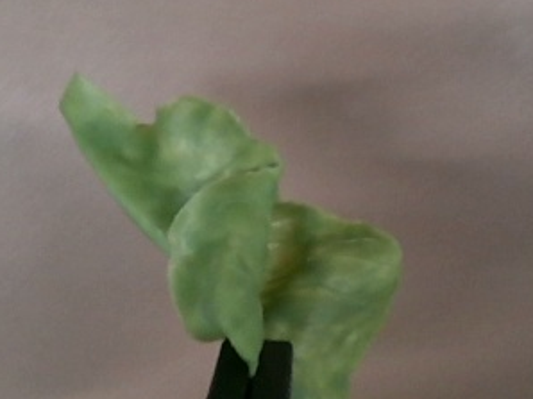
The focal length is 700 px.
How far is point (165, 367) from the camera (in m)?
0.325
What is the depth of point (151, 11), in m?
0.315
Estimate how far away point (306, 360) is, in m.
0.162
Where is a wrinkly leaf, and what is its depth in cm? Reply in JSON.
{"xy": [240, 228], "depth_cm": 14.9}
